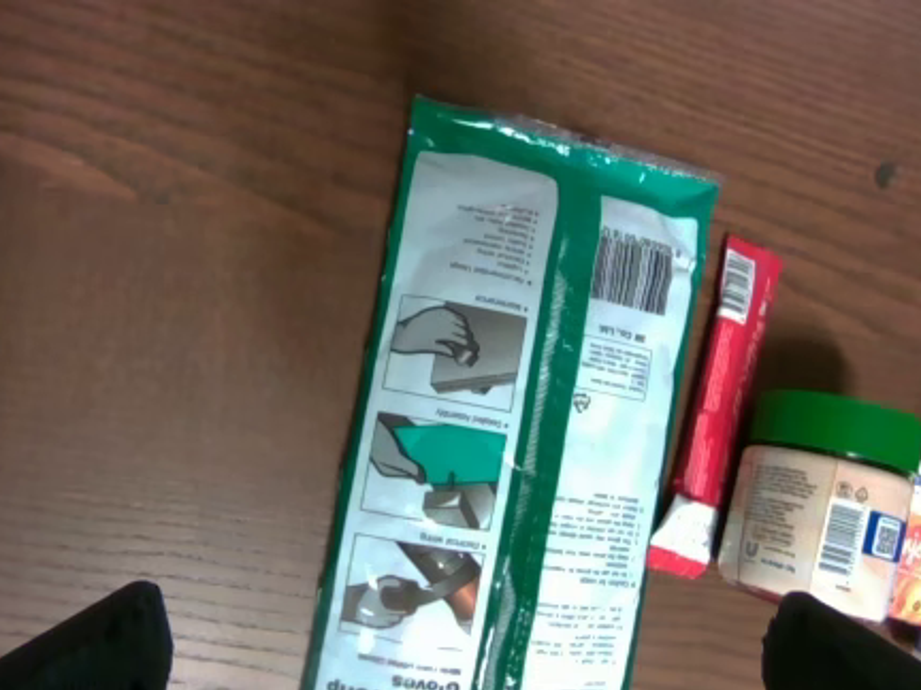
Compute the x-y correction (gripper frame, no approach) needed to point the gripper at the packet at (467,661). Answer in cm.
0.3 centimetres left and 14.3 centimetres down
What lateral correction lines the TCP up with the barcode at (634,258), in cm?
6.7 centimetres right
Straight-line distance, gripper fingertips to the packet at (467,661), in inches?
7.5 inches
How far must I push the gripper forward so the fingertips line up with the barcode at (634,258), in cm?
21.7 centimetres
